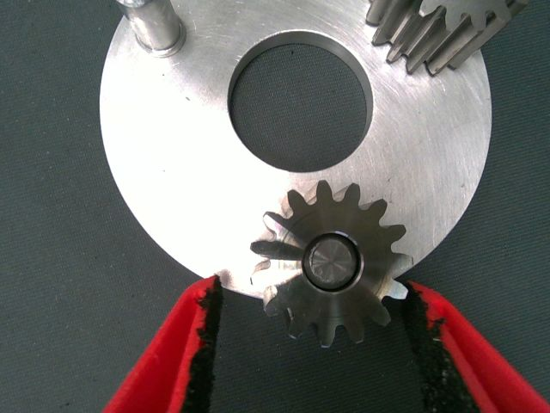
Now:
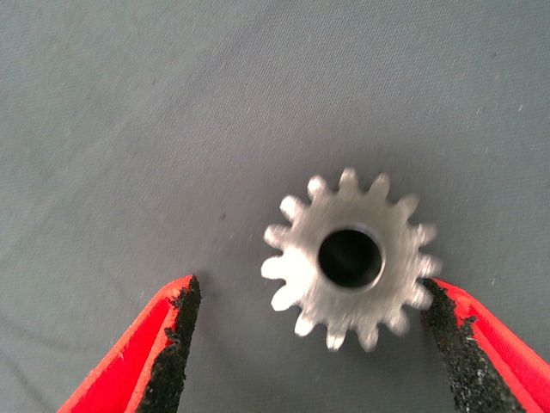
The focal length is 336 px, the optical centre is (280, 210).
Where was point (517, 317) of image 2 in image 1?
[30, 155]
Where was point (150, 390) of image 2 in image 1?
on the gripper
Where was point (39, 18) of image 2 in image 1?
out of view
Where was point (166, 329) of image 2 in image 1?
on the gripper
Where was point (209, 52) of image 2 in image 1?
out of view
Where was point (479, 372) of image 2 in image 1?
on the gripper
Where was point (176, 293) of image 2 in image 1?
on the gripper
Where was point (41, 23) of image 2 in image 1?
out of view
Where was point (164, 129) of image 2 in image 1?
out of view
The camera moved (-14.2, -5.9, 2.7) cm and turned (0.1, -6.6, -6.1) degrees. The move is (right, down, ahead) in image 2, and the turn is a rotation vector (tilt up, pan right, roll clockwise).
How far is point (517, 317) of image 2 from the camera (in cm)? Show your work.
In image 1: (30, 155)
Lens distortion: small
Without the rotation = (30, 155) rotated by (-0.1, 6.6, 6.1) degrees = (92, 137)
Disparity in x = 92 − 517 = -425 px
Pixels from centre = 92 − 280 = -188 px
Depth = (focal length × move right − pixels from centre × move ahead) / disparity = (336 × (-14.2) − (-188) × 2.7) / (-425) = (-4771.2 − (-507.6)) / (-425) = -4263.6 / (-425) = 10.0 cm
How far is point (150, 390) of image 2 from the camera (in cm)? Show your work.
In image 1: it moves with the camera, so can't triangulate
Estimated depth ≈ 6.2 cm
